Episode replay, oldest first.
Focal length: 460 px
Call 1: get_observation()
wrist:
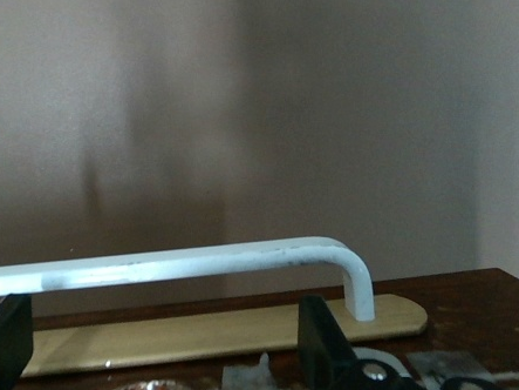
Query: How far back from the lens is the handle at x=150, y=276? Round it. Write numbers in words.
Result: Seventeen centimetres.
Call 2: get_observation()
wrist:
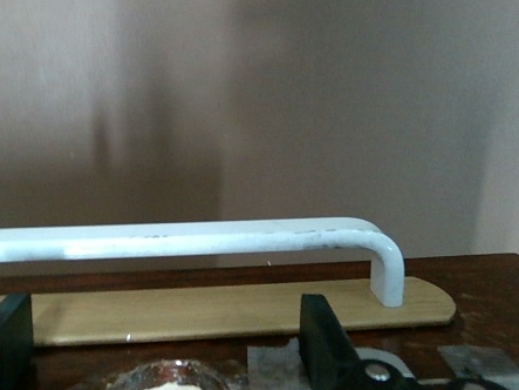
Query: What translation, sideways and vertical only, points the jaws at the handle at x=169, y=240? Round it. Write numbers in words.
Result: Right zero centimetres, up three centimetres.
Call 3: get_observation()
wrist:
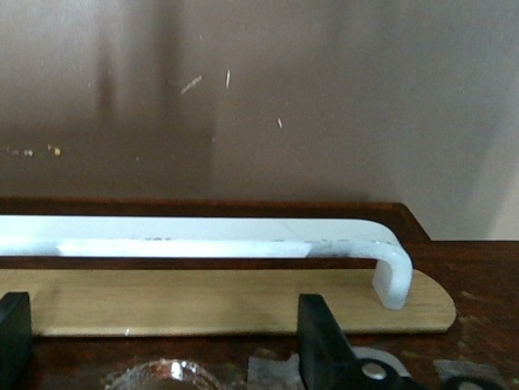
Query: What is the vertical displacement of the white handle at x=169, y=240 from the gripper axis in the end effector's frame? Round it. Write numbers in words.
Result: Up three centimetres.
